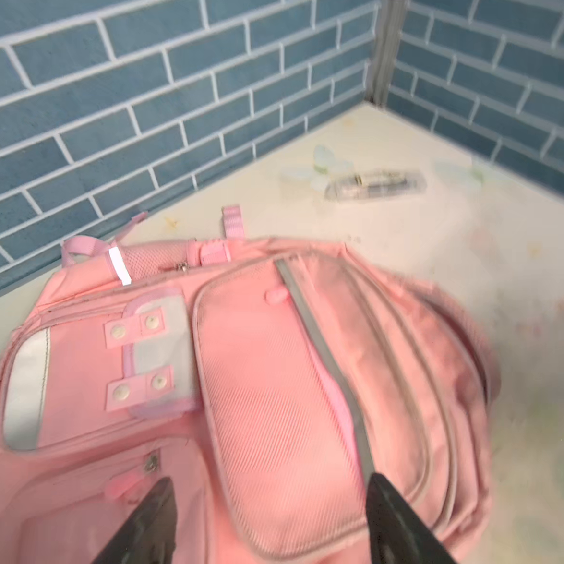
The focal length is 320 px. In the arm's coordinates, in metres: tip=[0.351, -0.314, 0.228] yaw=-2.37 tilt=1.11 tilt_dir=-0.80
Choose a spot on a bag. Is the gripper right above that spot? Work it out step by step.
Bag: at (263, 370)
Where the gripper would land: (266, 531)
Offset right in the image: about -0.002 m
Offset up in the image: about 0.109 m
Image right, in the arm's axes = (cos(yaw), sin(yaw)) = (cos(-2.37), sin(-2.37)) = (-0.717, -0.697)
Image up, in the arm's axes = (-sin(yaw), cos(yaw)) = (0.697, -0.717)
Move = offset right * image right + offset up * image up = -0.002 * (-0.717, -0.697) + 0.109 * (0.697, -0.717) = (0.077, -0.077) m
Goal = tip + move = (0.351, -0.314) + (0.077, -0.077) = (0.428, -0.391) m
Length of the move = sqrt(0.077^2 + (-0.077)^2) = 0.109 m
Lined up (within 0.02 m)? 0.109 >= 0.02, so no
